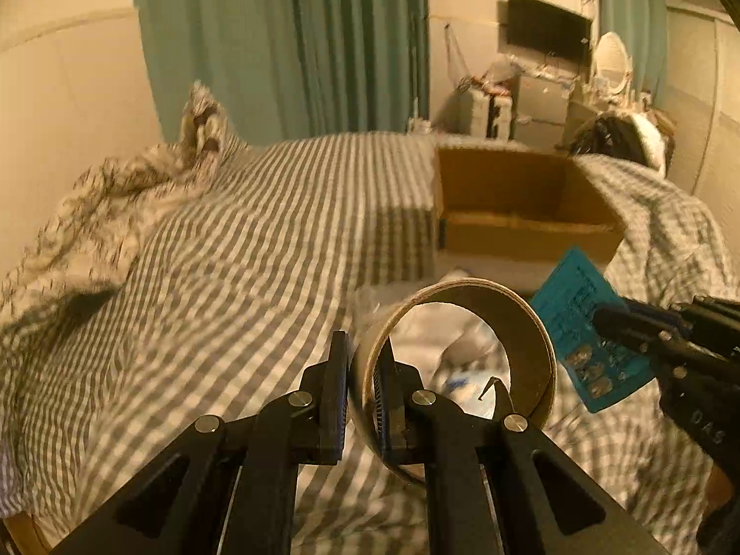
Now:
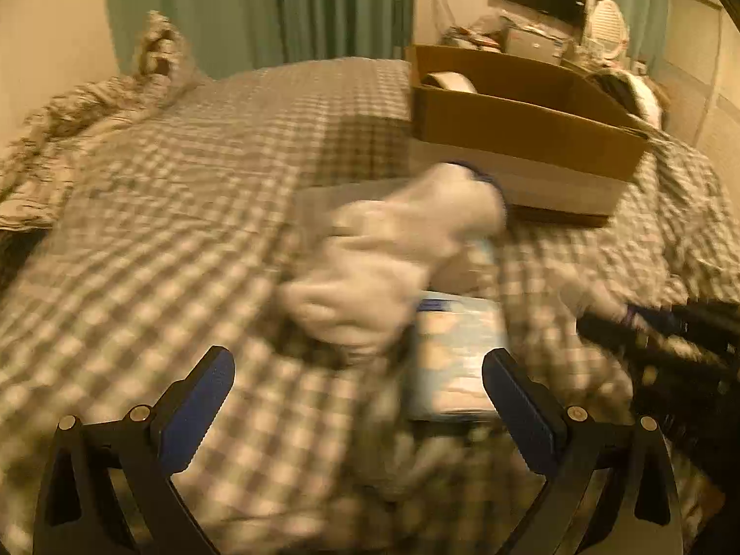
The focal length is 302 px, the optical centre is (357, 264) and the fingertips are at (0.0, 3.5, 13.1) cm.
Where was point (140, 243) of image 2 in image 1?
[234, 327]
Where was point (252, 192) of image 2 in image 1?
[312, 280]
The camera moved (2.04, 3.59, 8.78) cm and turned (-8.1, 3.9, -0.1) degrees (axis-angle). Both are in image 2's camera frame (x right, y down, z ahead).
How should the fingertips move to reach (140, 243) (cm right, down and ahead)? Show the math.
Match in image 1: (234, 327)
Lens distortion: too large to triangulate
Depth by eye ≈ 15.0 cm
Right of the camera ≈ -13.4 cm
Down from the camera ≈ -1.3 cm
Offset = (right, down, depth) − fingertips = (-13.4, -1.3, 15.0) − (0.0, 3.5, 13.1) = (-13.4, -4.8, 1.9) cm
Between the fingers? no
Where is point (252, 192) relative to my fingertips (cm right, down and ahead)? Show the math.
Match in image 1: (312, 280)
Lens distortion: too large to triangulate
Depth by eye ≈ 26.0 cm
Right of the camera ≈ -9.7 cm
Down from the camera ≈ -6.6 cm
Offset = (right, down, depth) − fingertips = (-9.7, -6.6, 26.0) − (0.0, 3.5, 13.1) = (-9.7, -10.1, 12.9) cm
Between the fingers? no
